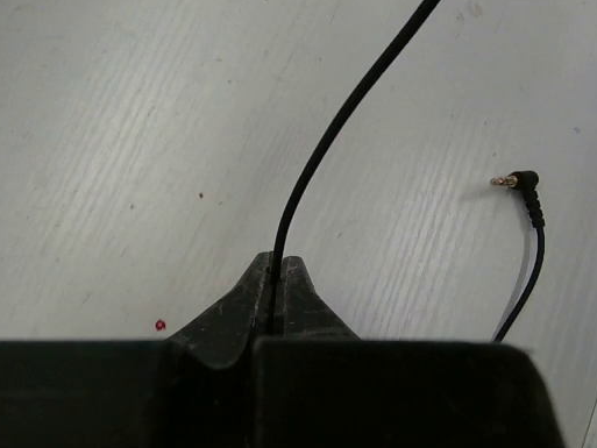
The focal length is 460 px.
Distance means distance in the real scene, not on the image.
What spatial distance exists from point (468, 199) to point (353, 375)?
16.8cm

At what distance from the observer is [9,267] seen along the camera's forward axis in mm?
177

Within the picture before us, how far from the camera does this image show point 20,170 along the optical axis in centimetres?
18.2

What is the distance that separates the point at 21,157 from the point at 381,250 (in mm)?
150

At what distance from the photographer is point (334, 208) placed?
0.18m

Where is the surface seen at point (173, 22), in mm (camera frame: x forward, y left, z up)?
(193, 53, 86)

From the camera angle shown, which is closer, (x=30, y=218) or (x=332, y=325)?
(x=332, y=325)

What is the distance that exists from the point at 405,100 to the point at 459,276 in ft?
0.25

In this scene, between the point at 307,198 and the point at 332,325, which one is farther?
the point at 307,198

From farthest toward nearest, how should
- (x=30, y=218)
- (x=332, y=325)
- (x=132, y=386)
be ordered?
(x=30, y=218) → (x=332, y=325) → (x=132, y=386)

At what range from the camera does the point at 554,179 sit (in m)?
0.19

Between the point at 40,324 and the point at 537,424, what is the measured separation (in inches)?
7.30

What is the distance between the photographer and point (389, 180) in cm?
18.6

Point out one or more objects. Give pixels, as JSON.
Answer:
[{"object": "thin black cable", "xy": [341, 119]}]

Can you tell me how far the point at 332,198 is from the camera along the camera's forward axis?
18.5 cm

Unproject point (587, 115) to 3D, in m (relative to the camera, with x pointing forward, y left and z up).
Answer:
(0.193, -0.124, 0.046)

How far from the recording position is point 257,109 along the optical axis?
18.9 centimetres

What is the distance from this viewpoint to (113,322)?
6.90 inches
